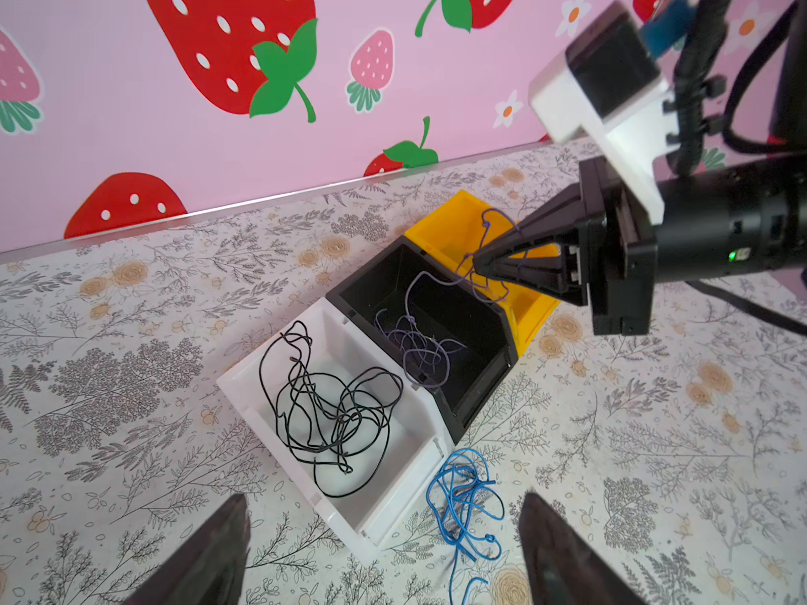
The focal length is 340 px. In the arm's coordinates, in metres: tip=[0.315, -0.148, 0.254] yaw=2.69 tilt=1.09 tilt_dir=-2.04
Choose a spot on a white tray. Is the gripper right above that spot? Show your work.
White tray: at (332, 354)
Spot straight below the gripper: (370, 555)
Error right in the picture ≈ -0.046 m
Error up in the picture ≈ 0.175 m
Picture right, in the arm's axes = (cos(yaw), sin(yaw)) = (cos(2.69), sin(2.69)) = (-0.900, 0.436)
Picture up, in the arm's axes = (-sin(yaw), cos(yaw)) = (-0.436, -0.900)
Move = error right * picture right + error up * picture up = -0.046 * (-0.900, 0.436) + 0.175 * (-0.436, -0.900) = (-0.035, -0.178) m
New position = tip + move = (0.315, -0.148) + (-0.035, -0.178) = (0.280, -0.326) m
Length of the move = sqrt((-0.035)^2 + (-0.178)^2) = 0.181 m
Lined up (within 0.02 m)? 0.181 >= 0.02, so no
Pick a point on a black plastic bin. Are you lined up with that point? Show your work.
Black plastic bin: at (449, 313)
Spot straight below the gripper: (370, 555)
Error right in the picture ≈ 0.088 m
Error up in the picture ≈ 0.223 m
Picture right, in the arm's axes = (cos(yaw), sin(yaw)) = (cos(2.69), sin(2.69)) = (-0.900, 0.436)
Picture up, in the arm's axes = (-sin(yaw), cos(yaw)) = (-0.436, -0.900)
Move = error right * picture right + error up * picture up = 0.088 * (-0.900, 0.436) + 0.223 * (-0.436, -0.900) = (-0.176, -0.162) m
New position = tip + move = (0.315, -0.148) + (-0.176, -0.162) = (0.139, -0.310) m
Length of the move = sqrt((-0.176)^2 + (-0.162)^2) = 0.239 m
Lined up (within 0.02 m)? 0.239 >= 0.02, so no
